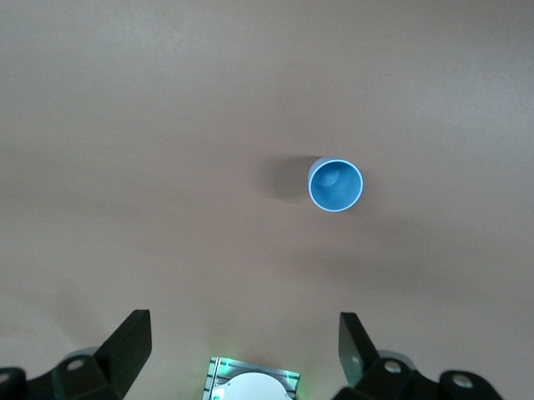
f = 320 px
Prompt: How much distance separates the camera from the small light-blue plastic cup? Tell me briefly.
Response: Close to 570 mm.

Prompt: Am I to the right of the small light-blue plastic cup, meaning I should slide left? Yes or no?
Response: No

Prompt: Give the vertical distance between the gripper's pointing direction and the small light-blue plastic cup in the hand-mounted camera view. Tell me briefly.
Response: Nudge it 52 mm up.

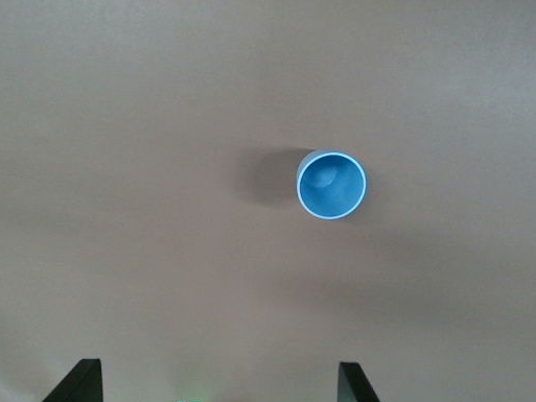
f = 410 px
Prompt: How much distance separates the camera from the small light-blue plastic cup? Tell me briefly.
Response: Close to 562 mm.

Prompt: Am I to the right of the small light-blue plastic cup, meaning I should slide left? Yes or no?
Response: No

Prompt: Give the vertical distance between the gripper's pointing direction and the small light-blue plastic cup in the hand-mounted camera view. Tell me briefly.
Response: Nudge it 77 mm up.

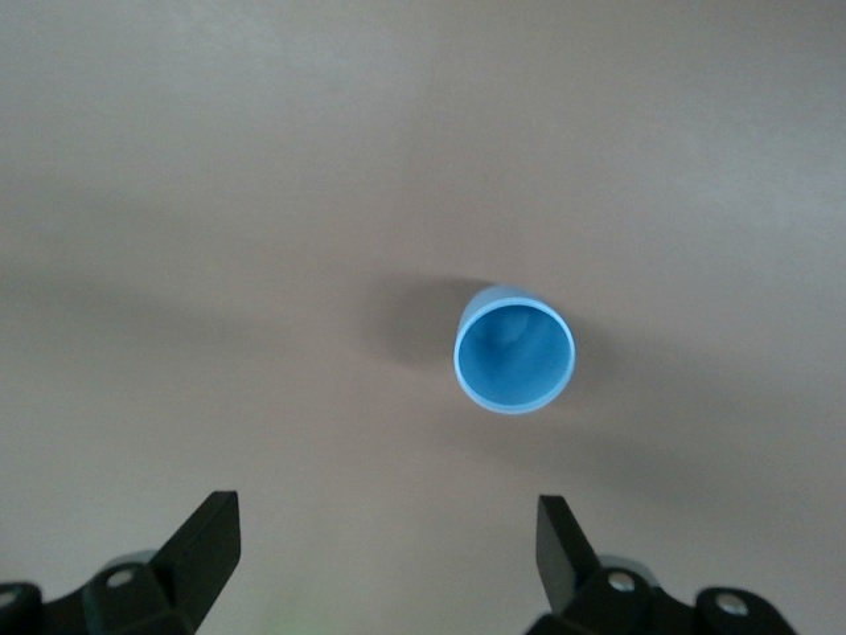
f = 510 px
Prompt: How much distance separates the camera from the small light-blue plastic cup? Tell me briefly.
Response: Close to 428 mm.

Prompt: Am I to the right of the small light-blue plastic cup, meaning I should slide left? Yes or no?
Response: No

Prompt: Give the vertical distance between the gripper's pointing direction and the small light-blue plastic cup in the hand-mounted camera view. Tell me briefly.
Response: Nudge it 6 mm up.

